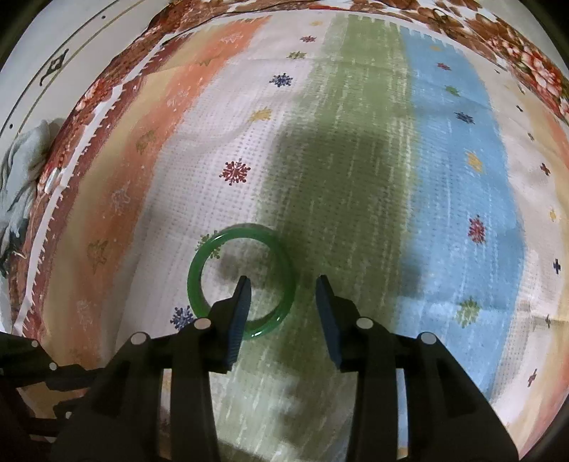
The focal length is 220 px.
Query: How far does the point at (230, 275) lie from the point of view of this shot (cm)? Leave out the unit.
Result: 14
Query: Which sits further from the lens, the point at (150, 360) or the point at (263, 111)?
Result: point at (263, 111)
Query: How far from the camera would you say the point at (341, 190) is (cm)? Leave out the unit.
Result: 14
